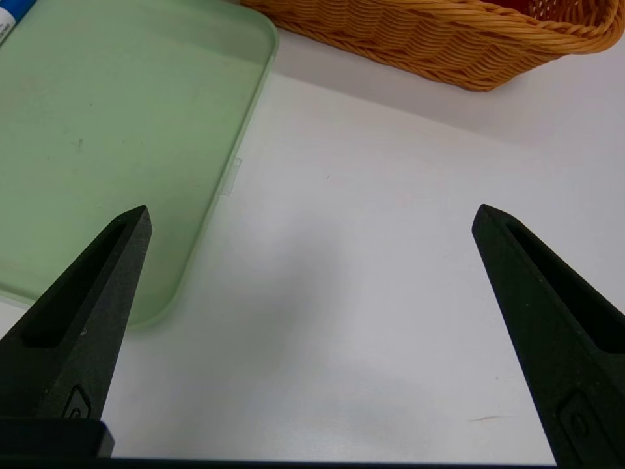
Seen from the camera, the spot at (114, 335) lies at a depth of 87 millimetres.
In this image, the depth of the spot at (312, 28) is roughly 340 millimetres.
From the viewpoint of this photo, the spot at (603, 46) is 272 millimetres away.
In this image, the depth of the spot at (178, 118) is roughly 301 millimetres.
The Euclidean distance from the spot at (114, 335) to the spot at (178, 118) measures 246 millimetres.
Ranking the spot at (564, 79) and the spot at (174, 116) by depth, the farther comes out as the spot at (564, 79).
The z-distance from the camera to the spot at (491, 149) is 337 millimetres.
